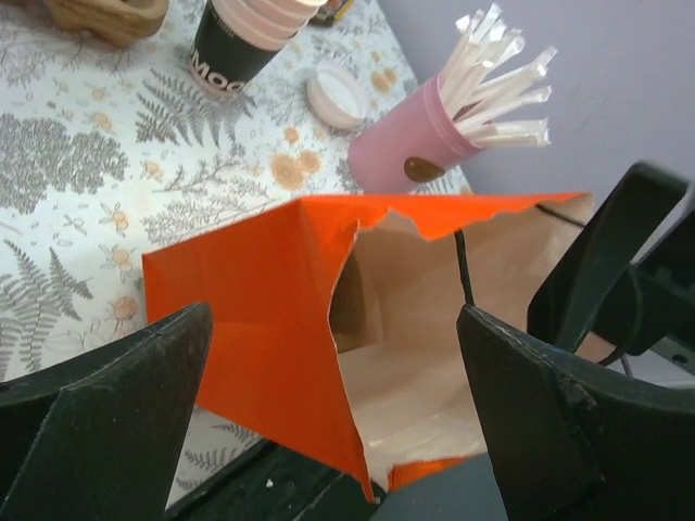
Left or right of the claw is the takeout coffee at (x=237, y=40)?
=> I'm going with left.
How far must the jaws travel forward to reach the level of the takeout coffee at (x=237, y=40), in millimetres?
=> Around 329 mm forward.
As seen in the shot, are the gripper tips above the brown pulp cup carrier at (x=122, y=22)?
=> No.
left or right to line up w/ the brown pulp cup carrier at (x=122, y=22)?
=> Going by the photo, left.
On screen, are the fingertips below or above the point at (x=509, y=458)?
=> In the image, the fingertips are above the point at (x=509, y=458).
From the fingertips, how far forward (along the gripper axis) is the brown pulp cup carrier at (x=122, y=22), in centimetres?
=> Approximately 30.5 cm.
